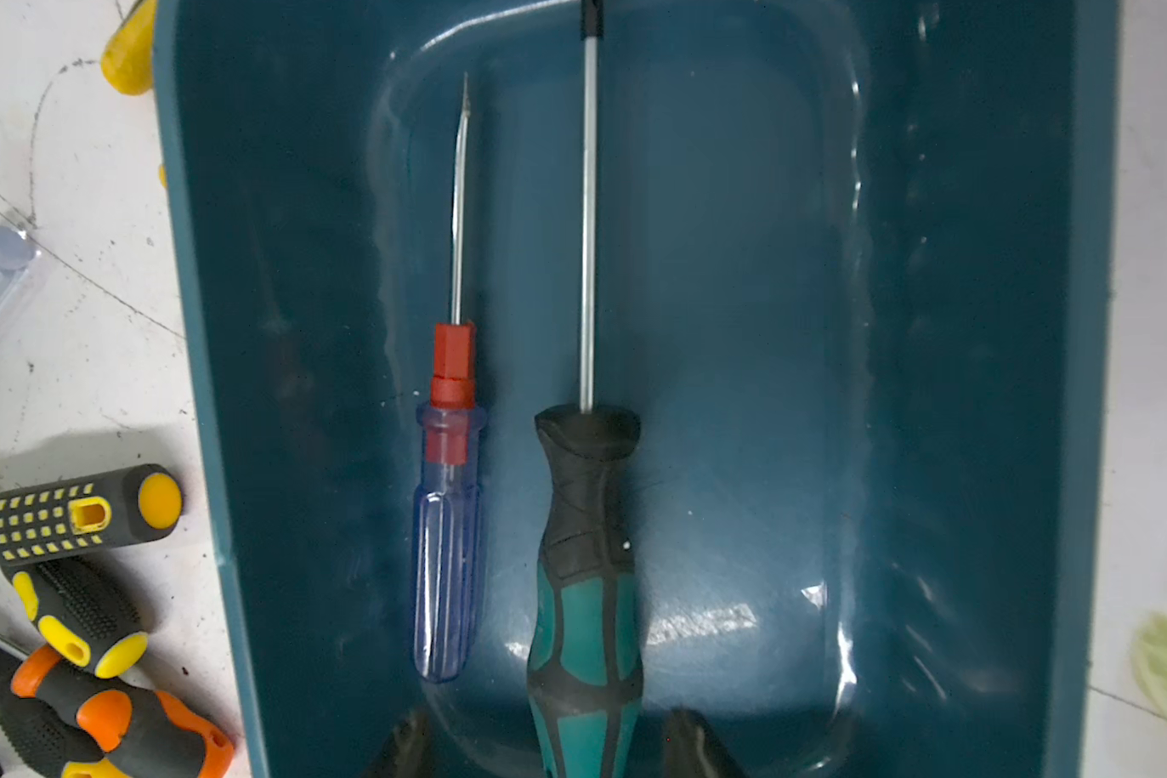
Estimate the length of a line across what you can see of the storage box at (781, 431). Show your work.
True span ≈ 16.9 cm
Edges: (200, 431), (1101, 431)
Apparent span = 1101 - 200 = 901 px
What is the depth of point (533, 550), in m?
0.181
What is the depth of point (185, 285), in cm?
12.2
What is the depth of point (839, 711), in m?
0.167
